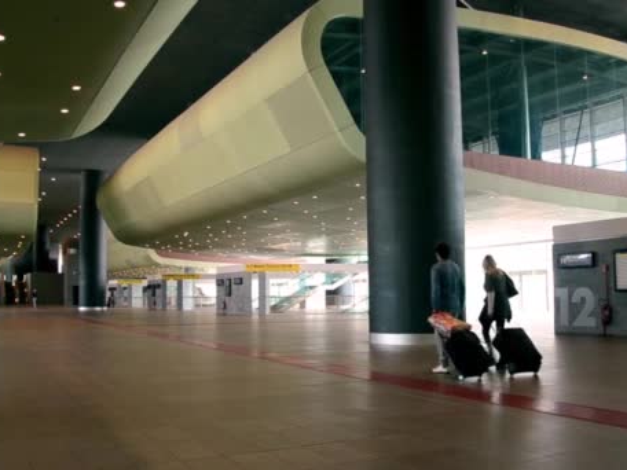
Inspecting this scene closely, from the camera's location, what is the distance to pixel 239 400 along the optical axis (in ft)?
24.3

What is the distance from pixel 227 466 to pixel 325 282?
46.6 m

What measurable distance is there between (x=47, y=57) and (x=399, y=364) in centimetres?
954

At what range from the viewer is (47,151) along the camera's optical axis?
4717cm

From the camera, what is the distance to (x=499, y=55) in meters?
26.1

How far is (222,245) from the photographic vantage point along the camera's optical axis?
181ft

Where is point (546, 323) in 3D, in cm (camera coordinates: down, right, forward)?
(301, 792, 2354)

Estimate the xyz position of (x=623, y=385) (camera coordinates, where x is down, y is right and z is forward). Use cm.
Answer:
(172, 353, 787)

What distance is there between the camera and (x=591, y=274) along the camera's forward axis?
16869mm

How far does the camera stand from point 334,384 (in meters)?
8.64

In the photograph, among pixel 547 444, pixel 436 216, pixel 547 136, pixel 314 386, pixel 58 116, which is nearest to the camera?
pixel 547 444

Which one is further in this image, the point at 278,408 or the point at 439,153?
the point at 439,153

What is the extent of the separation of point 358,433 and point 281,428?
0.69 meters

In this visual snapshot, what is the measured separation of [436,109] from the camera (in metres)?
15.0

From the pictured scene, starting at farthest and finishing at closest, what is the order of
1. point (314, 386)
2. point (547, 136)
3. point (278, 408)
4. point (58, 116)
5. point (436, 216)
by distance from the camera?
point (547, 136) → point (58, 116) → point (436, 216) → point (314, 386) → point (278, 408)

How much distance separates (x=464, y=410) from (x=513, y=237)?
125ft

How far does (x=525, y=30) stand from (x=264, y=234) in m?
22.9

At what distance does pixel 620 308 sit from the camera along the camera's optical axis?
16.0m

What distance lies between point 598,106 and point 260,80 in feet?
48.4

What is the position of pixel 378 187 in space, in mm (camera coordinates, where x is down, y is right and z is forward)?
(-1023, 1410, 15043)

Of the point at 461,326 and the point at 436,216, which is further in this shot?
the point at 436,216

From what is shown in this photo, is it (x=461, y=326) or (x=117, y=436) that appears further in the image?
(x=461, y=326)

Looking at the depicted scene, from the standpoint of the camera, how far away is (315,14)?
20757 mm
